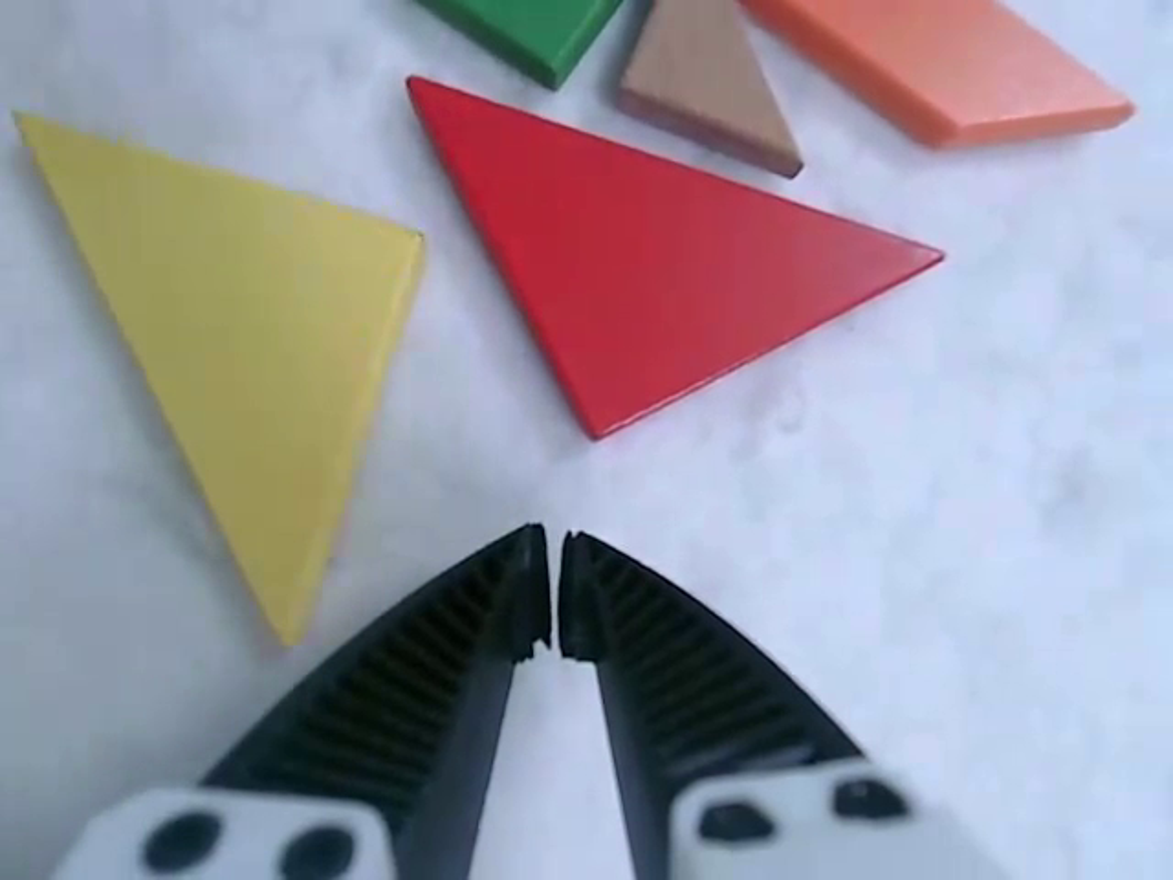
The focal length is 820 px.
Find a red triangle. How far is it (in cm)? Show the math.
Location: (660, 275)
Opposite edges: (588, 433), (677, 163)
Span in the image = √((677 − 588)² + (433 − 163)²) = 284 px
Real span ≈ 4.7 cm
Depth = focal length × real span ÷ span in the image = 820 × 4.7 ÷ 284 = 13.6 cm
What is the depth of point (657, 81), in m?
0.136
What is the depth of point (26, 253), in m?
0.134
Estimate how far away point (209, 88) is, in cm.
13.9
